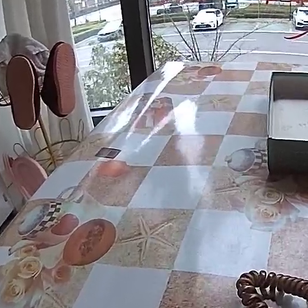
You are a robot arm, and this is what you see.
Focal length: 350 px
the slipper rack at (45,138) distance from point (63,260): 115.9 cm
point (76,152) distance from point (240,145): 19.1 cm
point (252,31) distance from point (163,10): 35.9 cm
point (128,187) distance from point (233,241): 12.4 cm
